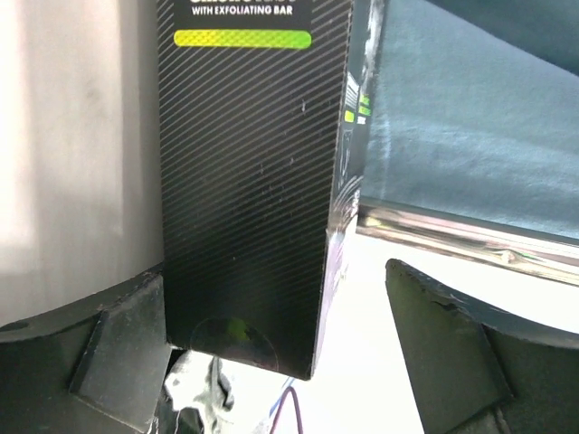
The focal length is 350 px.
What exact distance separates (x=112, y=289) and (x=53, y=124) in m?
0.047

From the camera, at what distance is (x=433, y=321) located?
102mm

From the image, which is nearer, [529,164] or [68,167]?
[68,167]

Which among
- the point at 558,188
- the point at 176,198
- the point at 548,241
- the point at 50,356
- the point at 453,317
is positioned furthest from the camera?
the point at 558,188

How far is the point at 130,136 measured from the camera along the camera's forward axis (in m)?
0.112

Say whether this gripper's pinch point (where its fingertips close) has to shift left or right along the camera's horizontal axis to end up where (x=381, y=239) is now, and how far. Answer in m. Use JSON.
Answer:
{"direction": "right", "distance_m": 0.056}

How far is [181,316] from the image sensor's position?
0.415 ft

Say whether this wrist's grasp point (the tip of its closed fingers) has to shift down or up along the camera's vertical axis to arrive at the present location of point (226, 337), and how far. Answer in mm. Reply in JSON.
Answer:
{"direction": "down", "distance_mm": 22}

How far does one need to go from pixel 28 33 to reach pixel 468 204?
224mm

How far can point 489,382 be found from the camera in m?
0.074

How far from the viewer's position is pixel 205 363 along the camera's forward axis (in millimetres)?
290

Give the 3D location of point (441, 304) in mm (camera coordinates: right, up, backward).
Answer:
(42, -23, -97)

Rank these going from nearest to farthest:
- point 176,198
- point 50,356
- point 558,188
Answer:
point 50,356
point 176,198
point 558,188

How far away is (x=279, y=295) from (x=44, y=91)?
0.275 feet

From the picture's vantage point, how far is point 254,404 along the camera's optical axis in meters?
0.366

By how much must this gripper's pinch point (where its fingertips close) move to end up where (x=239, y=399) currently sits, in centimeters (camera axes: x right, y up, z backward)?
(-4.2, -13.4, -15.2)

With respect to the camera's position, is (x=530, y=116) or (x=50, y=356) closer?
(x=50, y=356)

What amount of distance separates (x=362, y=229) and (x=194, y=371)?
0.578 feet

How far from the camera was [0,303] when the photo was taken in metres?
0.088

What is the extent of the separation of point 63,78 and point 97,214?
0.039m

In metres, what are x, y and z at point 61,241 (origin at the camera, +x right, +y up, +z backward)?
(-0.065, -0.006, -0.099)

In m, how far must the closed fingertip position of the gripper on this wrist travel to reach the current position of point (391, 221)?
0.083

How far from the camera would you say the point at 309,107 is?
0.094 meters

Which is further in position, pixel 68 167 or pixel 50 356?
pixel 68 167

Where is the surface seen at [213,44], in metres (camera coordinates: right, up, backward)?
(-0.021, 0.048, -0.097)

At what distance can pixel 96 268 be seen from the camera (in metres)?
0.113
